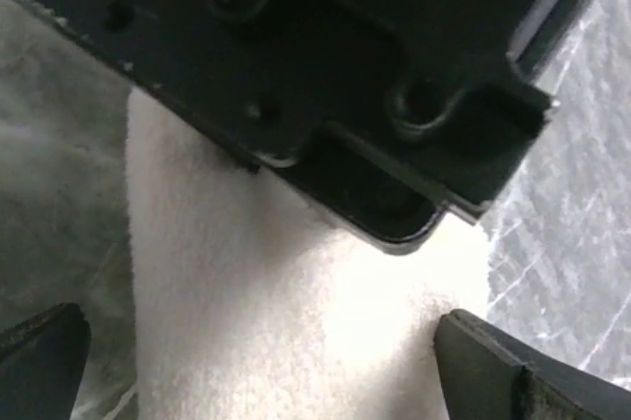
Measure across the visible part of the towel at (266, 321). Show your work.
Actual span ≈ 6.8 cm
Edges: (137, 321), (437, 321)
Span in the image = 437 − 137 = 300 px
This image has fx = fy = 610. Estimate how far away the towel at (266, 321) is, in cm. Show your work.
Distance = focal length × actual span ÷ span in the image = 610 × 6.8 ÷ 300 = 13.8 cm
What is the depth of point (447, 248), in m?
0.147
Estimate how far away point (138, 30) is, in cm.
6.5
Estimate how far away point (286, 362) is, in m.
0.130
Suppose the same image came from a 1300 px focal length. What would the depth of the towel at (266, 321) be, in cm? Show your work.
Distance = focal length × actual span ÷ span in the image = 1300 × 6.8 ÷ 300 = 29.5 cm
